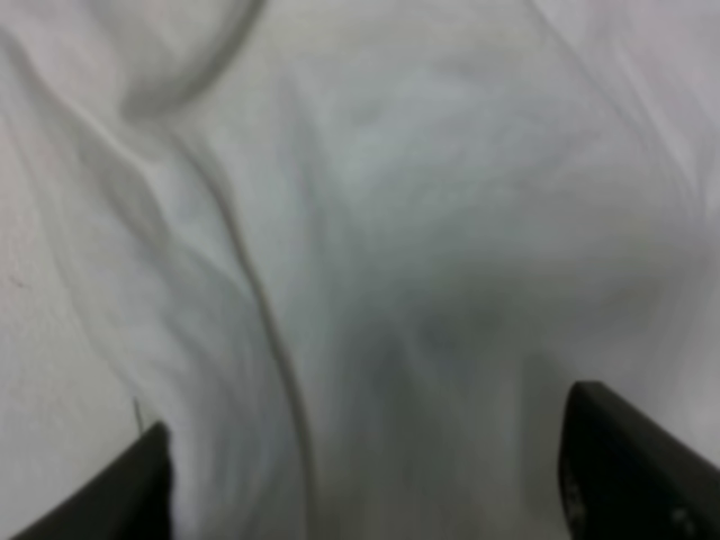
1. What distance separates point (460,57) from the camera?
Looks like 13.9 cm.
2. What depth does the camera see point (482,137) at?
14.3 cm.
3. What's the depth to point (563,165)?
I'd estimate 14.9 cm.
